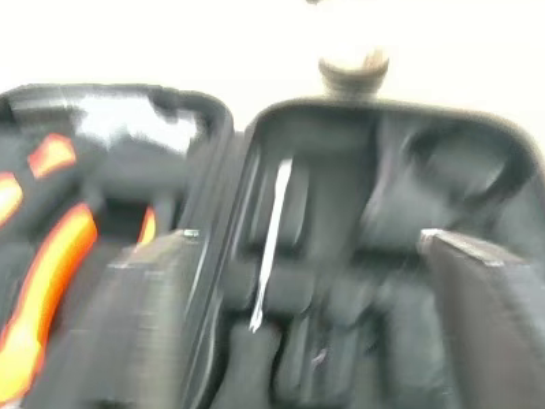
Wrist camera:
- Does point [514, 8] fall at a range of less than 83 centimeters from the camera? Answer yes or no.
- yes
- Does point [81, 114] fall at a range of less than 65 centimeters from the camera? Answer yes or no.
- yes
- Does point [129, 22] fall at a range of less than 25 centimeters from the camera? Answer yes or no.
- no
